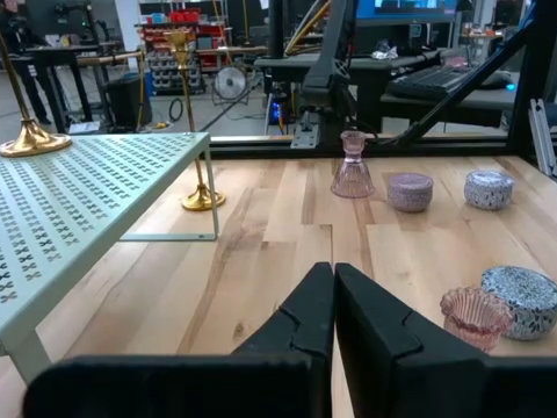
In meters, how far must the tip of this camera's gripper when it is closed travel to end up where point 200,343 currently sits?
0.24

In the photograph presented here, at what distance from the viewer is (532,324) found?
0.28 metres

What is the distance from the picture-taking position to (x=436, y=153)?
2.221 feet

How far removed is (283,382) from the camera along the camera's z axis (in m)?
0.04

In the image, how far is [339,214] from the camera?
1.639 feet

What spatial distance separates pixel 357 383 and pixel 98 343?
1.026ft

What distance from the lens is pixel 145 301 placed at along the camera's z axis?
1.222 feet

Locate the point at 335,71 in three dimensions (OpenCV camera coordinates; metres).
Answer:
(0.102, -0.243, 0.661)

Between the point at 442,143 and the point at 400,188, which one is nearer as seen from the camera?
the point at 400,188

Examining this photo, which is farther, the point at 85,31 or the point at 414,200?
the point at 85,31

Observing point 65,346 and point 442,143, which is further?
point 442,143

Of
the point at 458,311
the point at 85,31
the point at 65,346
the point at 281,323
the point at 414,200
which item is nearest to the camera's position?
the point at 281,323

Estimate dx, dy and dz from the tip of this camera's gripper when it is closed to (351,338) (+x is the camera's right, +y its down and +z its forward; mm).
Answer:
(0, 8, -27)

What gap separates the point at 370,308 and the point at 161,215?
48.2 centimetres

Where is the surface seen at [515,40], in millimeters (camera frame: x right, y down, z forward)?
(404, -288, 615)

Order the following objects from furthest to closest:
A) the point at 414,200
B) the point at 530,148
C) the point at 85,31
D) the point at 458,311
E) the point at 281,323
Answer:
the point at 85,31, the point at 530,148, the point at 414,200, the point at 458,311, the point at 281,323

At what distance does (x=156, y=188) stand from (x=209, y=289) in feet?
0.42

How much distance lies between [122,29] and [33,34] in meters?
0.83

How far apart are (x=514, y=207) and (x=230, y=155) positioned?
47.7cm

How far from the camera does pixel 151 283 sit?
396mm

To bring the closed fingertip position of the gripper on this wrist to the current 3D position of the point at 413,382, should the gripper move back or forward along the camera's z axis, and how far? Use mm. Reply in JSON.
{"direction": "back", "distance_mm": 59}

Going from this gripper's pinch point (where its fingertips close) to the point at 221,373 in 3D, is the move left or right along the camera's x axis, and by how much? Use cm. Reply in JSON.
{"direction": "left", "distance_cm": 2.2}

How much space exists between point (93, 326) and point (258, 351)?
345 mm

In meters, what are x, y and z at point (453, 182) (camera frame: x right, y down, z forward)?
(0.276, -0.041, 0.578)

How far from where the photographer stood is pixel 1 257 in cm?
21.6

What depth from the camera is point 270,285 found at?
0.38 meters

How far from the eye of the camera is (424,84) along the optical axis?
0.86 m
